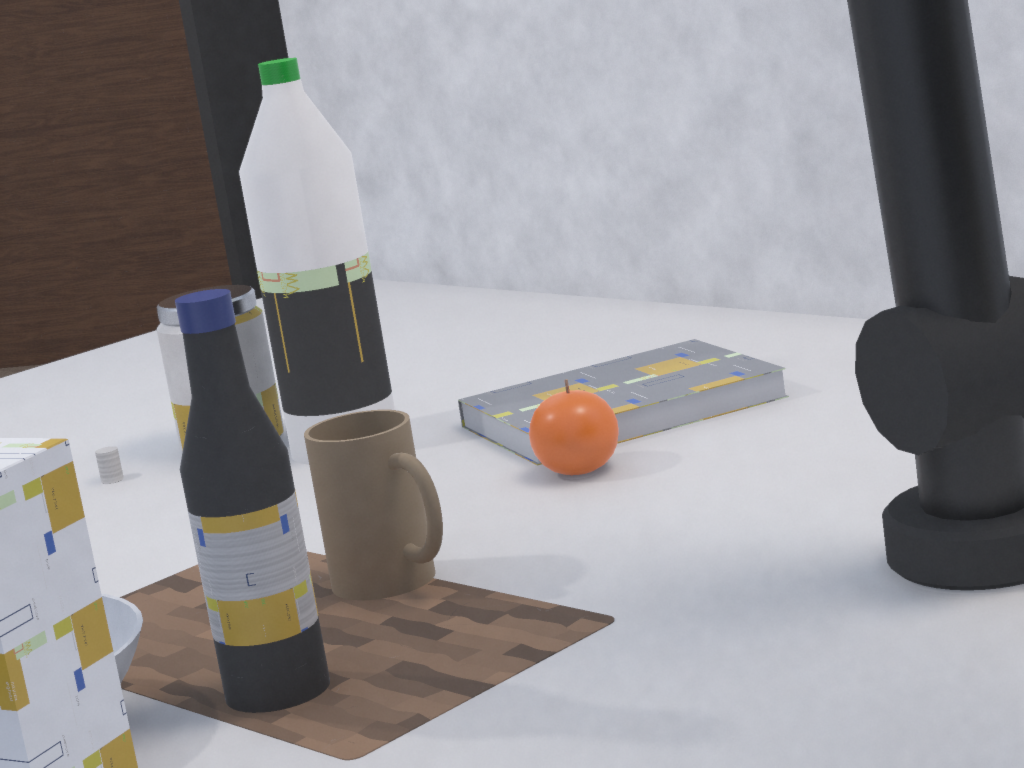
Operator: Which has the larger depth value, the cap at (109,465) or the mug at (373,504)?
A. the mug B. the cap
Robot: B
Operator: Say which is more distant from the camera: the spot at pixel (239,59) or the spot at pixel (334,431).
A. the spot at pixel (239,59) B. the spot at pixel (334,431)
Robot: A
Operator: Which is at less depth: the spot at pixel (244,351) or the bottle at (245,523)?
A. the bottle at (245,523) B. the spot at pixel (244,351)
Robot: A
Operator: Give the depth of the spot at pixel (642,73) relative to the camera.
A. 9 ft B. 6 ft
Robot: B
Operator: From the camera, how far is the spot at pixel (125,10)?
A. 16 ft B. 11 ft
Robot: A
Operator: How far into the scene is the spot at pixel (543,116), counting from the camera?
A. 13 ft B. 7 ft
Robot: B
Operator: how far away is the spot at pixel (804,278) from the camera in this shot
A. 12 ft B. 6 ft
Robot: B
